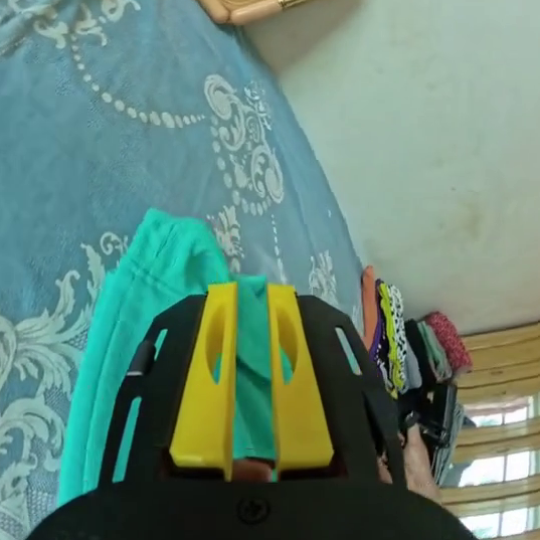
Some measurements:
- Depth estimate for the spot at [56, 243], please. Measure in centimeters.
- Somewhere near 25.7 cm.
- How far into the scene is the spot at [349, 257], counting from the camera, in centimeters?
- That's 165.6 cm.
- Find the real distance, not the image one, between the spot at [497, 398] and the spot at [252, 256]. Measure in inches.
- Approximately 132.1 in.
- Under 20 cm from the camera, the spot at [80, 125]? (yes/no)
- No
